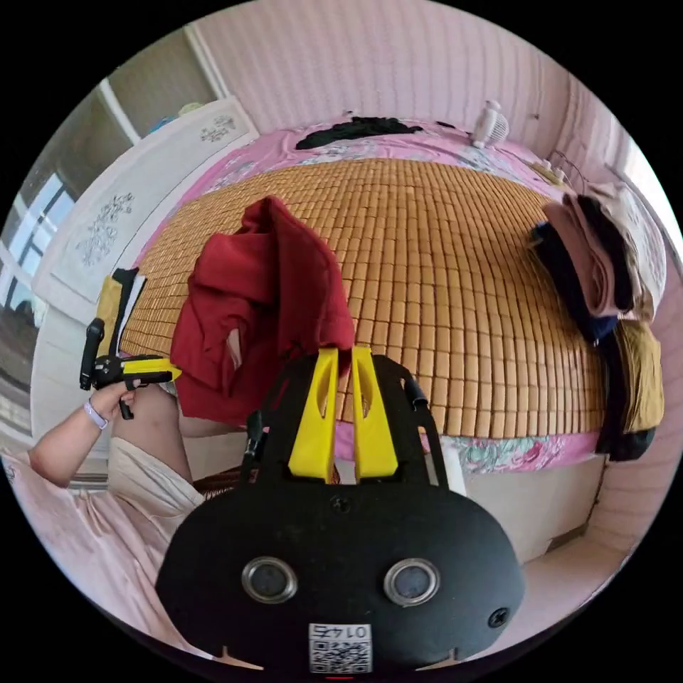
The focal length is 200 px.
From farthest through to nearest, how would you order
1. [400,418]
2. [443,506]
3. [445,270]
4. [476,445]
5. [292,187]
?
[292,187], [445,270], [476,445], [400,418], [443,506]

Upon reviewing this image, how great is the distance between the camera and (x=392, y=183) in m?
0.43

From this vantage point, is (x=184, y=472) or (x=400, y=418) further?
(x=184, y=472)

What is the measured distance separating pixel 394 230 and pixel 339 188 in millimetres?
253

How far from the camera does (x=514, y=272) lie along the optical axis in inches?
11.42

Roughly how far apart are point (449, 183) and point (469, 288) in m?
0.41

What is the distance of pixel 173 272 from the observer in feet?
1.55

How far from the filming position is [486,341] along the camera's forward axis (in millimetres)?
263

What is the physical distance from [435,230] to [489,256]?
0.12 metres

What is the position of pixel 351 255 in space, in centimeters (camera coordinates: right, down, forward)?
(1.9, -18.3, 36.2)

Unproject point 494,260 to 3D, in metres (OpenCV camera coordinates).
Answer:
(0.308, -0.179, 0.307)

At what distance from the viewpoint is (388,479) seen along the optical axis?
56mm

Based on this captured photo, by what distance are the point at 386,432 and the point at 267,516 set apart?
0.05m

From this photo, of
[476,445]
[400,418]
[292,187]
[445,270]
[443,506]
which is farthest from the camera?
[292,187]

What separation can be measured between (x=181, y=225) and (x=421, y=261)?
3.219ft

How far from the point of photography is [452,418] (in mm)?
240

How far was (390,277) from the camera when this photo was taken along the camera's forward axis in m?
0.33

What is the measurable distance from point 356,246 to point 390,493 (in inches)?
16.05

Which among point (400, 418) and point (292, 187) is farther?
point (292, 187)

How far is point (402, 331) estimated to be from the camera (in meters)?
0.29

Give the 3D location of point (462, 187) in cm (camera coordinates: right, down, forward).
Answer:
(34.5, -46.3, 39.5)

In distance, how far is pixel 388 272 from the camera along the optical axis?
0.33m

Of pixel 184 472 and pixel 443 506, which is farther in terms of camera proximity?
pixel 184 472
